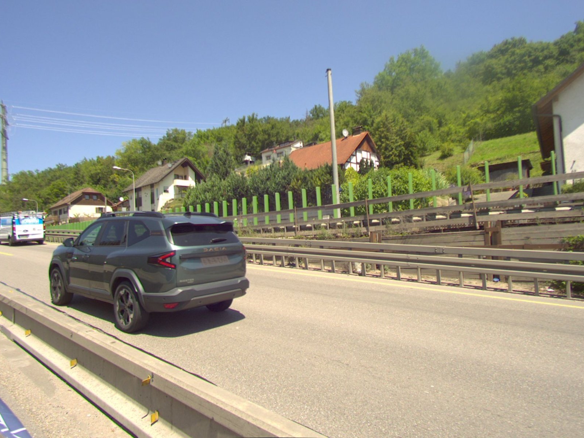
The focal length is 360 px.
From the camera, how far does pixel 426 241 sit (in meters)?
9.99

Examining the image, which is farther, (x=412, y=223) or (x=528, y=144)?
(x=528, y=144)

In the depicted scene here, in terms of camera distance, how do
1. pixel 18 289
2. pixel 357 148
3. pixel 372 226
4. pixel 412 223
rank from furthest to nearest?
pixel 357 148
pixel 372 226
pixel 412 223
pixel 18 289

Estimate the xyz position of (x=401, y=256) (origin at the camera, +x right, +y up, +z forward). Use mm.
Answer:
(2782, -925, 9421)

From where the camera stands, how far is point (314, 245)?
4239mm

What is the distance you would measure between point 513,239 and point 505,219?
0.56 meters

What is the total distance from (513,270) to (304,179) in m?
15.9

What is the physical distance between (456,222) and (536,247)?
1.85m

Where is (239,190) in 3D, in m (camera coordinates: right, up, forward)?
(-3.88, 2.04, 26.73)

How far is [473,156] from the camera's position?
145 feet

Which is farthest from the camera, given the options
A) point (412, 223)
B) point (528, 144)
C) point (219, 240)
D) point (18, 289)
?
point (528, 144)

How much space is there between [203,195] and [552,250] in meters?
25.1

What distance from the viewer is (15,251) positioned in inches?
794

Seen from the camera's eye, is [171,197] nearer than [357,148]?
No

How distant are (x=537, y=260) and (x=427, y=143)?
4659 cm

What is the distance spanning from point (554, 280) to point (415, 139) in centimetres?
2421

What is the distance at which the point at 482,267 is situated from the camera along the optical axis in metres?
8.22

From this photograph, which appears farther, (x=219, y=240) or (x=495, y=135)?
(x=495, y=135)

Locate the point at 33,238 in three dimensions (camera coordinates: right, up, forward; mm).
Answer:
(-15942, -1145, 21793)

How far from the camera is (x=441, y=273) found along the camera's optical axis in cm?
975

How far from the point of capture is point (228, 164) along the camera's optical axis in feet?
119

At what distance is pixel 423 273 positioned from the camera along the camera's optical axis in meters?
9.57

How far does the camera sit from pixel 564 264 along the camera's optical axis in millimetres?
7376
